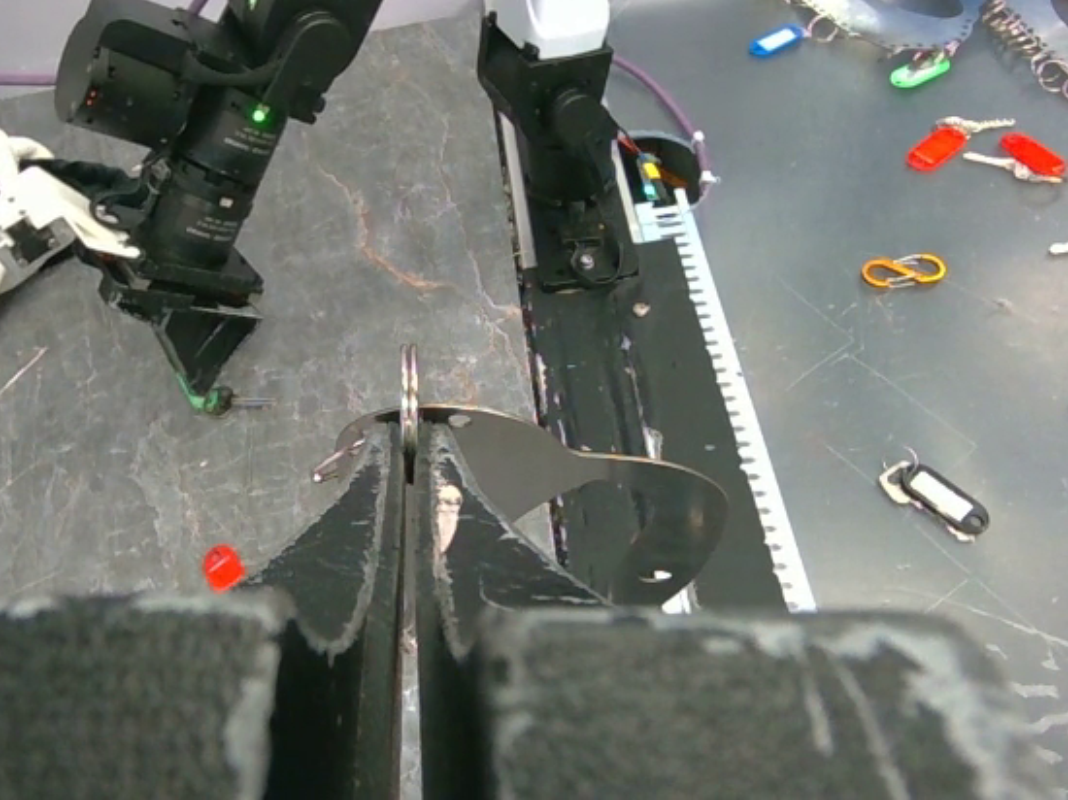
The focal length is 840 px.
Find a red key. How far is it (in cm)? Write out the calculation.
Position in the image: (1022, 148)
Edges: (1004, 136), (1064, 176)
Size in the image = sqrt((1064 - 1004)**2 + (176 - 136)**2) = 72 px
True size ~ 4.8 cm
Distance from the camera = focal length * true size / size in the image = 840 * 4.8 / 72 = 56.0 cm
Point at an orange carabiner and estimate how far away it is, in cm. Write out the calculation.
Position in the image: (913, 270)
Edges: (863, 276), (944, 265)
Size in the image = sqrt((944 - 863)**2 + (276 - 265)**2) = 82 px
True size ~ 5.3 cm
Distance from the camera = focal length * true size / size in the image = 840 * 5.3 / 82 = 54.3 cm
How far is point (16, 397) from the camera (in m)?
0.626
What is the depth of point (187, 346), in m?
0.526
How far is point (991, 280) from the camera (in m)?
0.541
